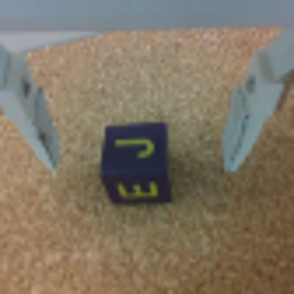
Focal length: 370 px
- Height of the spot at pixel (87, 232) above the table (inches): 0.0
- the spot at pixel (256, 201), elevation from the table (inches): 0.0
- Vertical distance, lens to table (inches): 7.5
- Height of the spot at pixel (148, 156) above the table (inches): 1.3
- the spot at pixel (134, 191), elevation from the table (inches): 0.6
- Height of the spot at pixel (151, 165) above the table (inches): 1.3
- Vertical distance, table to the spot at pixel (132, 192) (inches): 0.6
